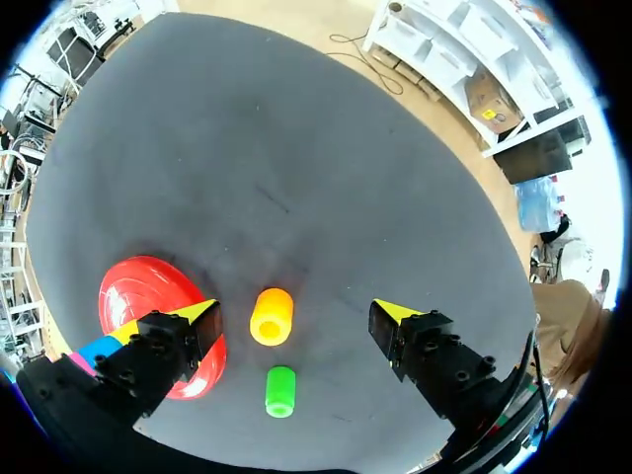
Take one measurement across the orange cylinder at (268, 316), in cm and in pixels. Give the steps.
True size: about 2.9 cm
Opposite edges: (251, 314), (293, 319)
Size in the image = sqrt((293 - 251)^2 + (319 - 314)^2) = 42 px
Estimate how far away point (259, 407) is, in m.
0.175
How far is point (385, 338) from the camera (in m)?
0.084
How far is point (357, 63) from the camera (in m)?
0.973
